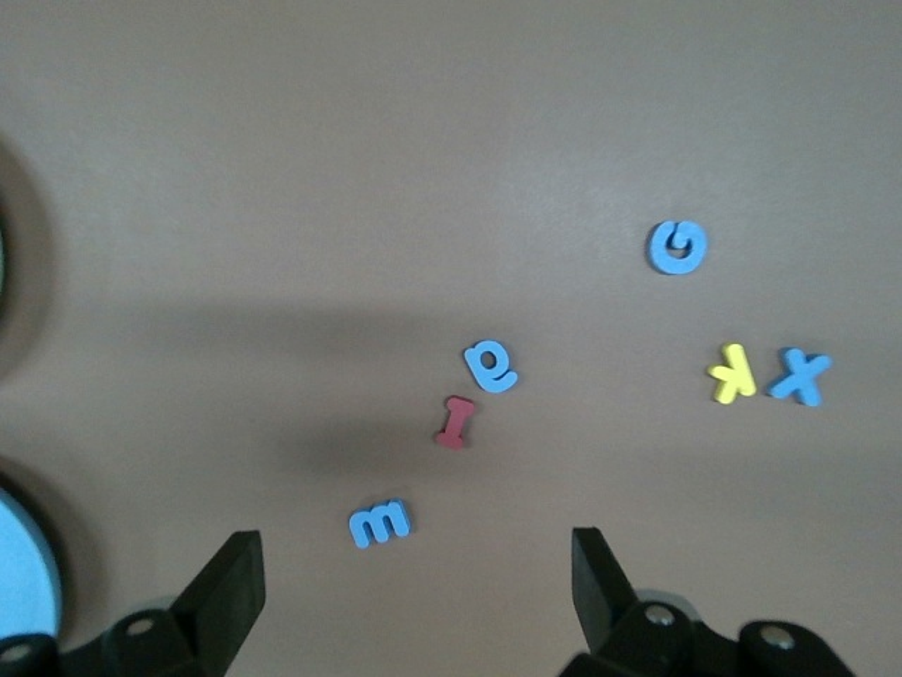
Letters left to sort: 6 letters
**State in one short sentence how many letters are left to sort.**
There are 6 letters left to sort.

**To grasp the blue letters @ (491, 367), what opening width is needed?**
24 millimeters or so.

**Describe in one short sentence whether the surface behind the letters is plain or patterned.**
The surface is plain, with only soft shadows across it.

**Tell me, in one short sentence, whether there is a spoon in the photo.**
No, there is no spoon in the photo.

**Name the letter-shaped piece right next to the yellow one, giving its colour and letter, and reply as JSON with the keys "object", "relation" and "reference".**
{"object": "blue letter X", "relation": "next to", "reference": "yellow letter-shaped piece"}

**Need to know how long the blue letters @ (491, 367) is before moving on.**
About 34 millimeters.

